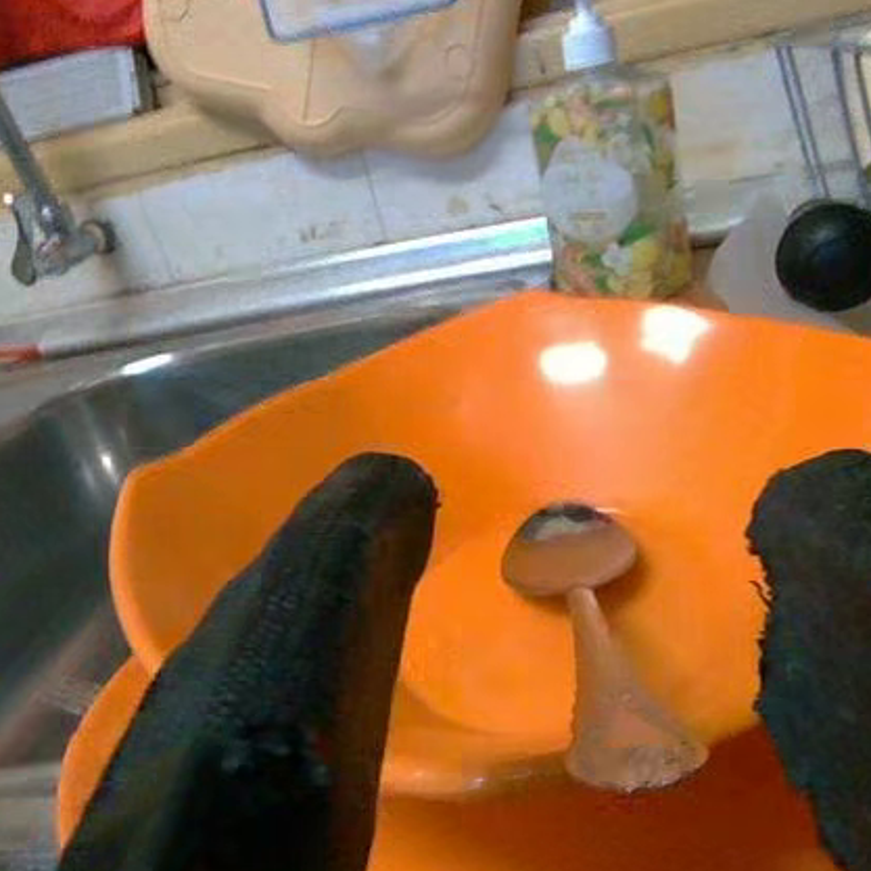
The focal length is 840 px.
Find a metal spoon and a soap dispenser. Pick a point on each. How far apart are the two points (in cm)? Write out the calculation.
Metal spoon: at (623, 717), depth: about 14.5 cm
Soap dispenser: at (604, 130), depth: about 44.2 cm
Difference in the image plane: about 20.2 cm
Depth difference = 44.2 - 14.5 = 29.7 cm
Straight-line distance = sqrt(difference in the image plane^2 + depth difference^2) = sqrt(20.2^2 + 29.7^2) = 35.9 cm
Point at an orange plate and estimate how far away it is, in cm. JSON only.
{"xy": [656, 414], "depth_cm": 26.4}
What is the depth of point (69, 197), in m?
0.663
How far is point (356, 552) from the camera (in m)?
0.079
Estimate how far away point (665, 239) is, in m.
0.467
